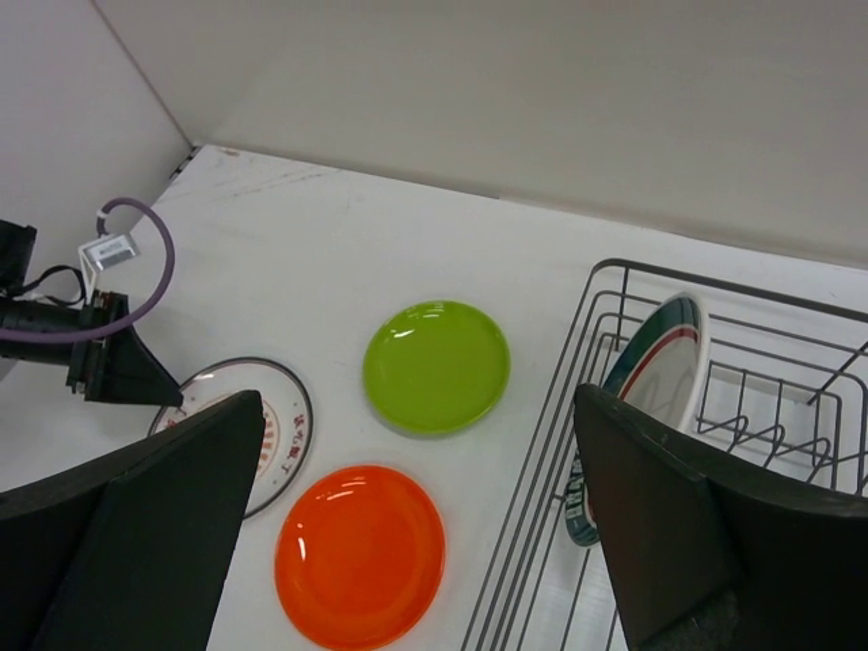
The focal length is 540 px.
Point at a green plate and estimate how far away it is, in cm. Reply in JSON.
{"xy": [438, 360], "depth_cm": 55.7}
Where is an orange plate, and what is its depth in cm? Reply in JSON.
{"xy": [362, 541], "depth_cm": 47.2}
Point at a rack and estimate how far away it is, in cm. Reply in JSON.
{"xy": [784, 392], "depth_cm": 49.2}
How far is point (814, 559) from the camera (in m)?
0.053
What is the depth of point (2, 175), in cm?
63.0
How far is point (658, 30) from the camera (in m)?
0.440
